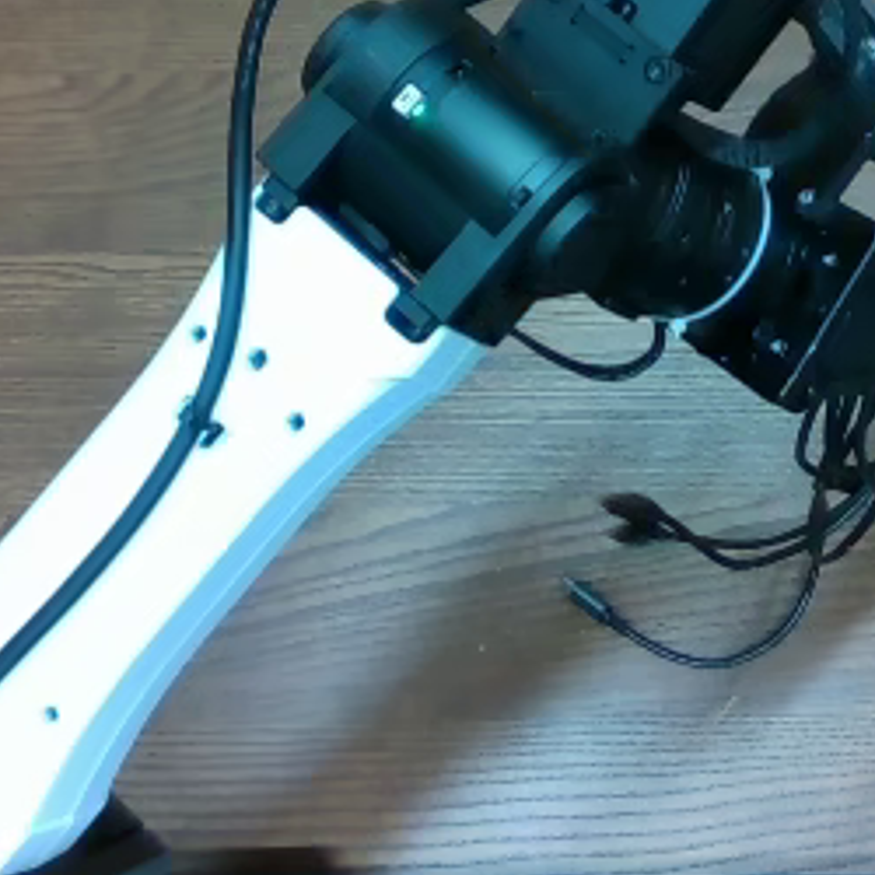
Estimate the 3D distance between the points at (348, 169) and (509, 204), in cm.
4.1
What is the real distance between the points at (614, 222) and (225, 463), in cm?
11.4
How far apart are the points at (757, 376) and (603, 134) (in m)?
0.139
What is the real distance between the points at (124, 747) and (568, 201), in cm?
18.7
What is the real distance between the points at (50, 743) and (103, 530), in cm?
5.3
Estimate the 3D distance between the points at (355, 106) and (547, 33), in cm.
7.1
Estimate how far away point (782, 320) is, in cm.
50.3
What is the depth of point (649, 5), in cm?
42.6
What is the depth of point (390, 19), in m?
0.395
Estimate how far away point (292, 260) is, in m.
0.388
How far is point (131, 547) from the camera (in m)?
0.386
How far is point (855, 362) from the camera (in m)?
0.562
